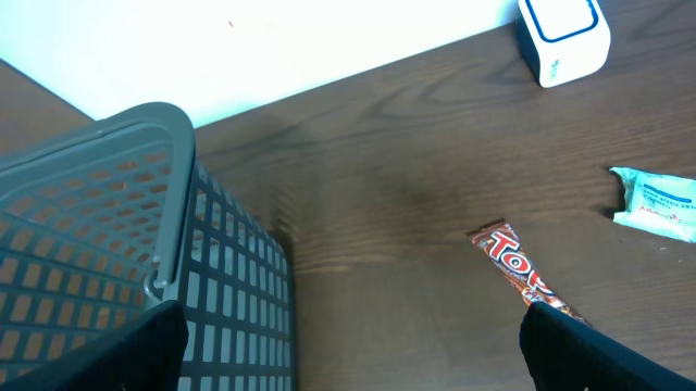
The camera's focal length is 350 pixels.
Q: Tool tip moves 40 centimetres along its heading. Still short of the teal packet at (660, 194) afterwards?
(1) Yes (2) No
A: (2) No
Q: Which side would I find the teal packet at (660, 194) on relative to my fingers, left or right?
(1) right (2) left
A: (1) right
